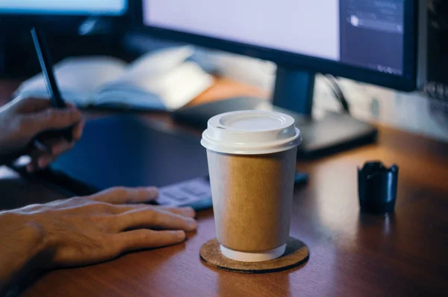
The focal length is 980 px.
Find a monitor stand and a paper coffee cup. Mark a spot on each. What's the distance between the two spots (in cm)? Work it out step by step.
Monitor stand: at (296, 108), depth ≈ 121.3 cm
Paper coffee cup: at (252, 181), depth ≈ 87.4 cm
Offset in the image plane ≈ 10.2 cm
Depth offset = 121.3 - 87.4 = 33.9 cm
Straight-line distance = sqrt(offset in the image plane^2 + depth offset^2) = sqrt(10.2^2 + 33.9^2) = 35.4 cm
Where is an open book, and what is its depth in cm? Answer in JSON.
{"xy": [128, 81], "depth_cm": 137.2}
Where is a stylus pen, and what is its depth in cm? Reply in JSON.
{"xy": [49, 77], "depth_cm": 115.1}
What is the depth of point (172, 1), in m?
1.32
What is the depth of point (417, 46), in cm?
102.0
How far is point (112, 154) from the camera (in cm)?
113.7
